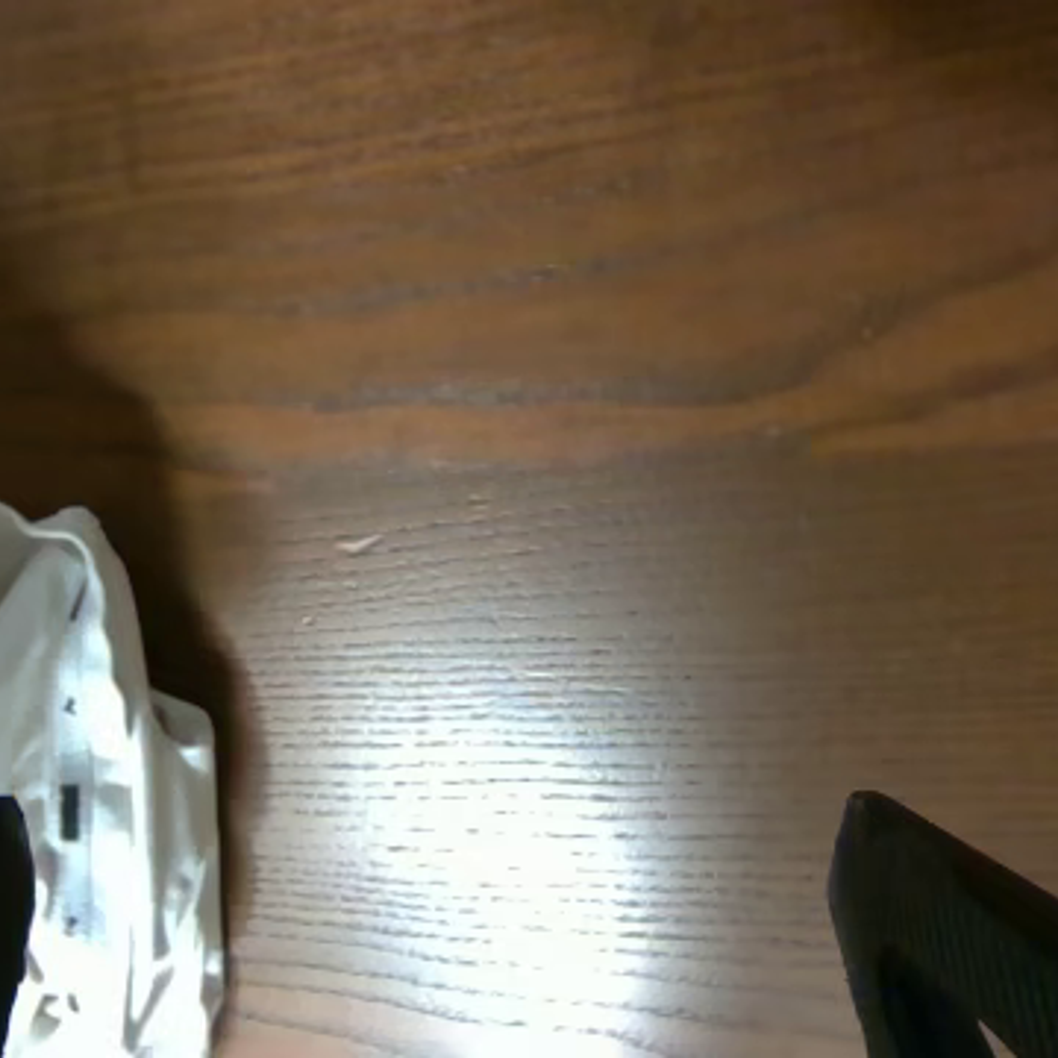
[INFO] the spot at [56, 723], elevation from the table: 4.6 centimetres
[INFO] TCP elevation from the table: 16.0 centimetres
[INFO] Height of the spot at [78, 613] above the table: 3.8 centimetres
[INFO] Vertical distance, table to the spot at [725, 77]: 0.0 centimetres
